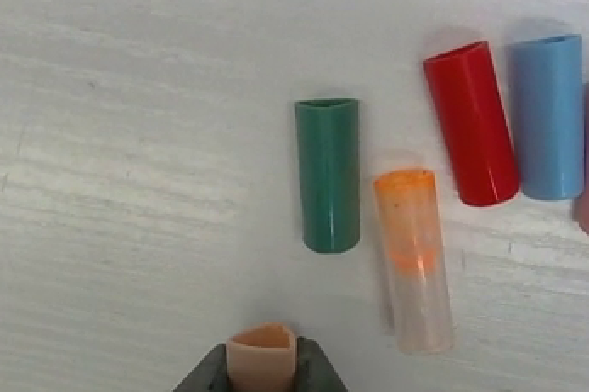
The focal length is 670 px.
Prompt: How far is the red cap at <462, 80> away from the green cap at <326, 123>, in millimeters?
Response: 27 millimetres

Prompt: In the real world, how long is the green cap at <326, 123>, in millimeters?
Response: 31 millimetres

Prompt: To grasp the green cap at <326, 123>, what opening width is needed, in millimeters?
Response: 12 millimetres

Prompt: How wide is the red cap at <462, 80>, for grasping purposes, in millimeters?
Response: 12 millimetres

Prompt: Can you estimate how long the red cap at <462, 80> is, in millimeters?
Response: 30 millimetres

